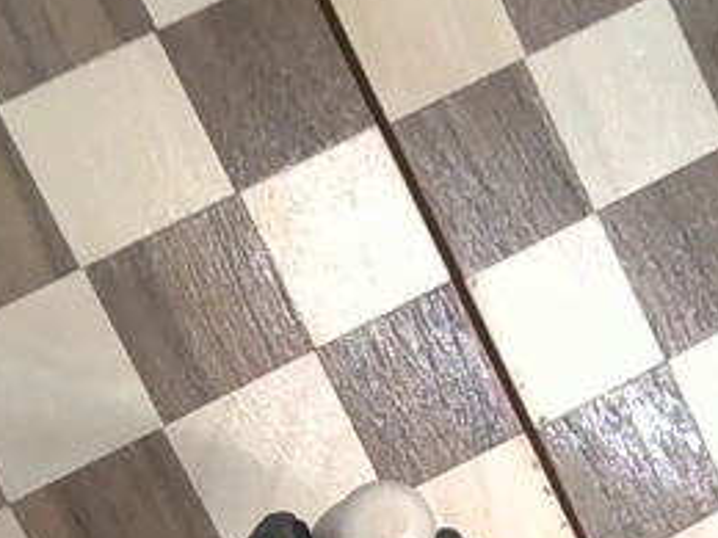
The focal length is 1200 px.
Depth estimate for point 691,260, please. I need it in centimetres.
It's roughly 22cm from the lens.
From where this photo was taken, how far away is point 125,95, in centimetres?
Its depth is about 21cm.
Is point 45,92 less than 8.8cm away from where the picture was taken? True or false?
False
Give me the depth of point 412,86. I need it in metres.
Maybe 0.22m.
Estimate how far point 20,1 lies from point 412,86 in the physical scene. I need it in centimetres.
Estimated: 7cm.
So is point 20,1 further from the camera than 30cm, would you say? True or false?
False
